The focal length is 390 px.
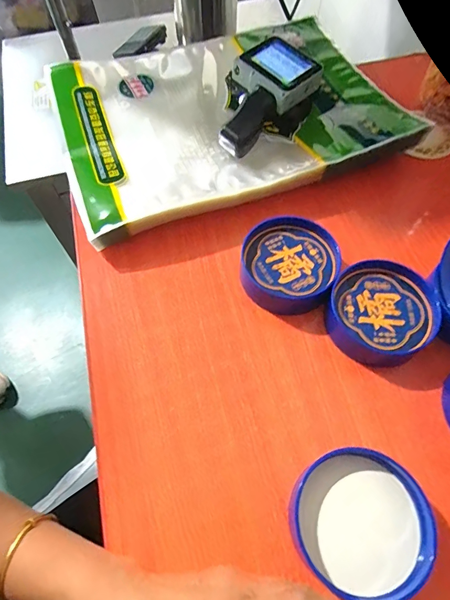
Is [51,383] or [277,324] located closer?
[277,324]

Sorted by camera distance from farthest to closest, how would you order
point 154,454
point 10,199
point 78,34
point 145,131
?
1. point 10,199
2. point 78,34
3. point 145,131
4. point 154,454

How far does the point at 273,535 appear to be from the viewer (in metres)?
0.290

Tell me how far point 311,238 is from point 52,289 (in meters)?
1.128

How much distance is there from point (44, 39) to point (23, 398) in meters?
0.913

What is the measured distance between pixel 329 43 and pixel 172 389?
0.520 metres

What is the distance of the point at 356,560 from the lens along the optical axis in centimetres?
26.9

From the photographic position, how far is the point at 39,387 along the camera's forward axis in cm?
113.2

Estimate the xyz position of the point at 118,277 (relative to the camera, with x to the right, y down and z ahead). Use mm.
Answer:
(-108, -23, 397)

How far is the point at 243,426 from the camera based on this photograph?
0.327 m

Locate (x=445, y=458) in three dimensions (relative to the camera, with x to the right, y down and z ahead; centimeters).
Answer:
(17.8, 12.8, 31.6)

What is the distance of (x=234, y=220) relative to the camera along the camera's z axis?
0.429 metres

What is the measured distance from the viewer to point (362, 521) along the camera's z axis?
0.281 meters

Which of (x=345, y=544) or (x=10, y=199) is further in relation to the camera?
(x=10, y=199)

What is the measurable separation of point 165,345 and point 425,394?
0.767 ft

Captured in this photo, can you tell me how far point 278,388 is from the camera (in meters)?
0.340

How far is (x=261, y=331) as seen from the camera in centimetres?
36.7

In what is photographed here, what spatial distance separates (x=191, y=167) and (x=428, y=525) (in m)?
0.387

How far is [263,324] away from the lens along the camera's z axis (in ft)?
1.216

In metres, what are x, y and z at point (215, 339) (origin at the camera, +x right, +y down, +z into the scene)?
(-0.009, 0.037, 0.365)

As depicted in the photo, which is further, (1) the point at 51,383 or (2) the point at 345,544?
(1) the point at 51,383

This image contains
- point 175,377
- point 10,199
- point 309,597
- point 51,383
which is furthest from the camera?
point 10,199

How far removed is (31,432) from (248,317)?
39.37 inches
